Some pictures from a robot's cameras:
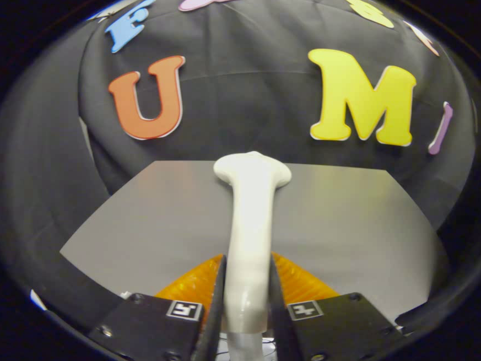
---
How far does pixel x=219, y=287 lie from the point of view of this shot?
94 millimetres

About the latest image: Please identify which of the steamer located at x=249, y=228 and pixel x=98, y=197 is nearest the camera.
the steamer located at x=249, y=228

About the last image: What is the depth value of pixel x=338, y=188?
239 millimetres

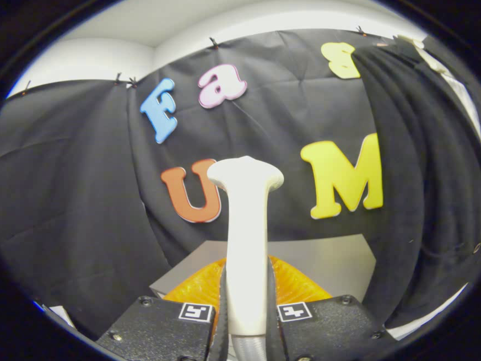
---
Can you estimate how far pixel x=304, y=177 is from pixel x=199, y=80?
660 millimetres

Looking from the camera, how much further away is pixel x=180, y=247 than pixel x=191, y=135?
120 millimetres

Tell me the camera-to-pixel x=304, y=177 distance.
607 millimetres

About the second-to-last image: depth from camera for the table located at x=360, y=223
167 millimetres

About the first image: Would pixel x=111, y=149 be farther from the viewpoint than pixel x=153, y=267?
yes

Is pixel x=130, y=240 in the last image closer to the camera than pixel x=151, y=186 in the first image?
no

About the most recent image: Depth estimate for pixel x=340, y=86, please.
491 millimetres

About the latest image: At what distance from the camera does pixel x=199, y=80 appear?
663 millimetres

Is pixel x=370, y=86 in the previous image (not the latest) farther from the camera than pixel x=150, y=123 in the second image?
no

